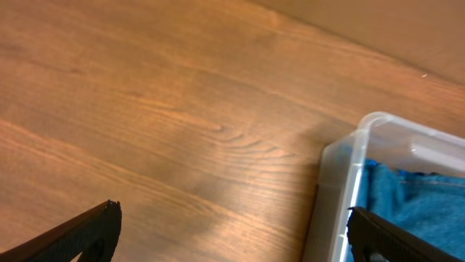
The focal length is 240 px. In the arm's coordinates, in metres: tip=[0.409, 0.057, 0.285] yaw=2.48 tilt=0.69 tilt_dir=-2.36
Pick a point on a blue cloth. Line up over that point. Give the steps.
Blue cloth: pixel (417, 199)
Spot straight below the gripper: (212, 192)
Error right in the picture: about 0.295 m
Error up in the picture: about -0.006 m
Picture right, in the arm's axes = (cos(yaw), sin(yaw)) = (cos(2.48), sin(2.48)) = (-0.789, 0.614)
Picture up, in the arm's axes = (-sin(yaw), cos(yaw)) = (-0.614, -0.789)
Move = error right * picture right + error up * picture up = 0.295 * (-0.789, 0.614) + (-0.006) * (-0.614, -0.789) = (-0.229, 0.186) m
Target = tip + move = (0.409, 0.057) + (-0.229, 0.186) = (0.180, 0.243) m
Length of the move = sqrt((-0.229)^2 + 0.186^2) = 0.295 m
Lined up before moving (within 0.02 m)? 0.295 >= 0.02, so no
